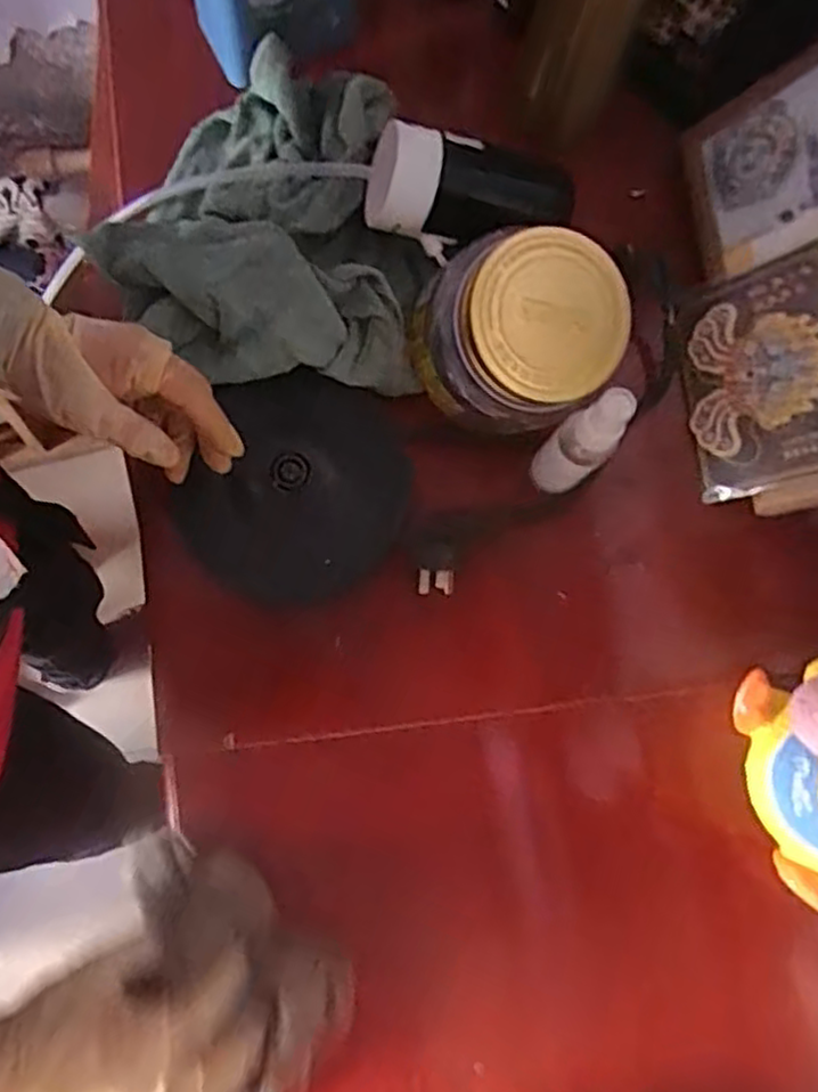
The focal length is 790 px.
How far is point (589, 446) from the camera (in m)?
0.438
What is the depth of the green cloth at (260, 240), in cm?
51.9
